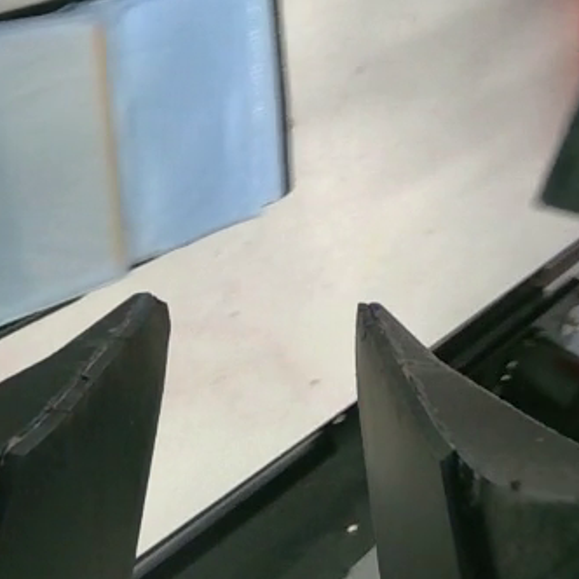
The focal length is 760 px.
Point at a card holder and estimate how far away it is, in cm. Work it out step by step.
Location: (58, 133)
Edge pixels: (8, 12), (86, 291)
Size in the image = sqrt((86 - 8)^2 + (291 - 12)^2) = 290 px
True size: about 9.6 cm
Depth = focal length * true size / size in the image = 760 * 9.6 / 290 = 25.2 cm
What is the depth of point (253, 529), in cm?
42.3
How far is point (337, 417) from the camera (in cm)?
44.8
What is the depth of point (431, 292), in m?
0.464
